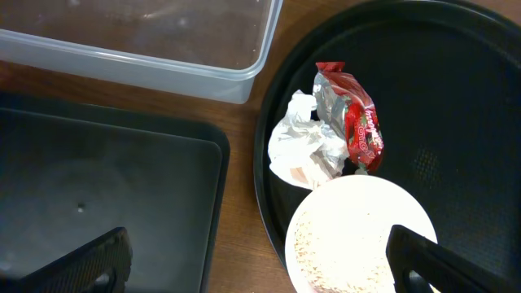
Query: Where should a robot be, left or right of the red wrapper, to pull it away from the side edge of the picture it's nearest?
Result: left
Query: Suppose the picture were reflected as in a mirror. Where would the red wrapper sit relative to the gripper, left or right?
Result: left
